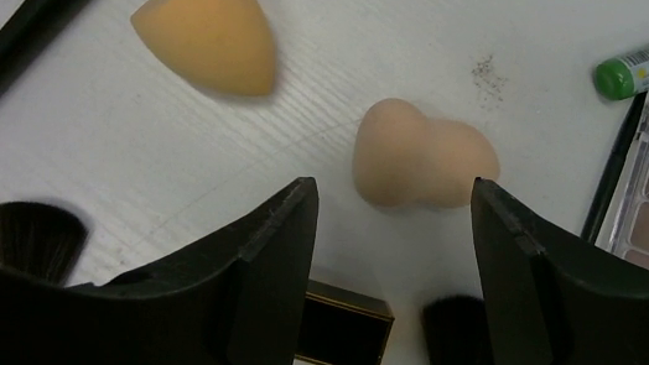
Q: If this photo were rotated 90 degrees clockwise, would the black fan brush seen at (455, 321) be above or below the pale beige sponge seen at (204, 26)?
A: below
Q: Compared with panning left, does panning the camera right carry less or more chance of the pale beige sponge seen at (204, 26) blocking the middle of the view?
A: less
